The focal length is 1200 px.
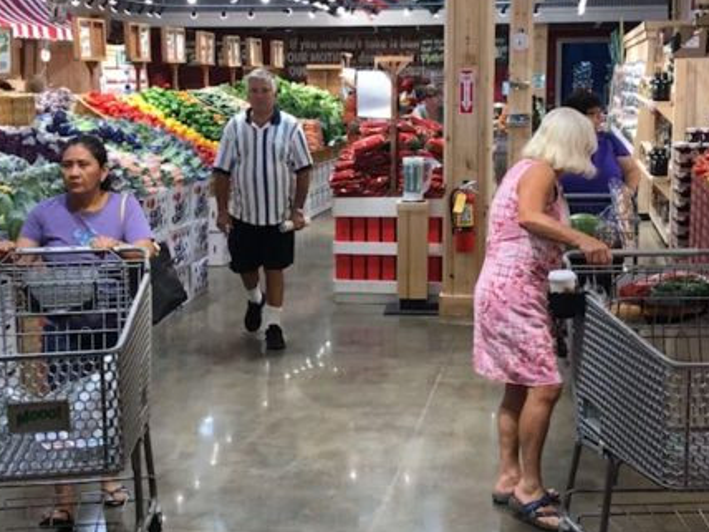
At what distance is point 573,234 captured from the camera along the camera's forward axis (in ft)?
13.7

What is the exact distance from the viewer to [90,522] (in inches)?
176

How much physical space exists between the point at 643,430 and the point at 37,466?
5.81ft

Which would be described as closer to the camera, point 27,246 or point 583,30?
point 27,246

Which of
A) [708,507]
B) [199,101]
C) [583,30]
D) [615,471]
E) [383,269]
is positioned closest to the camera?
[615,471]

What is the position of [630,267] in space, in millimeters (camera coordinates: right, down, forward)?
(941, 6, 4068)

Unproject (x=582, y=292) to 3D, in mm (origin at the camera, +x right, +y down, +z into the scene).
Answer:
(753, 87, 3943)

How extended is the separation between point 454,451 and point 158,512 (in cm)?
161

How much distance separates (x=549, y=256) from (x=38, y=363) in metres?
1.86

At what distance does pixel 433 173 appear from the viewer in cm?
899

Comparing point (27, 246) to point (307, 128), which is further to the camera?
point (307, 128)

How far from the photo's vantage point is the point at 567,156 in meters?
4.32

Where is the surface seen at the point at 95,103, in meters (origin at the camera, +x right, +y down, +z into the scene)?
(-2.61, -1.64, 12.09)

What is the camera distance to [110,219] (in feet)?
14.9

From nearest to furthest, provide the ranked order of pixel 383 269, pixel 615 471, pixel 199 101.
pixel 615 471, pixel 383 269, pixel 199 101

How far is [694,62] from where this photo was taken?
11340 millimetres

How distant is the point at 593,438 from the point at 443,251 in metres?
4.67

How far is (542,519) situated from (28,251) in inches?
81.6

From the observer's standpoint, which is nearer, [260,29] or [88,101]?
[88,101]

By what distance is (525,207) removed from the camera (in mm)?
4295

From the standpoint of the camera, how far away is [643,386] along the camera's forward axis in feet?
11.4

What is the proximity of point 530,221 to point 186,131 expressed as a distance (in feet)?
27.8

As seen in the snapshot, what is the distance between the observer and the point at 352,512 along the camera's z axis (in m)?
4.63
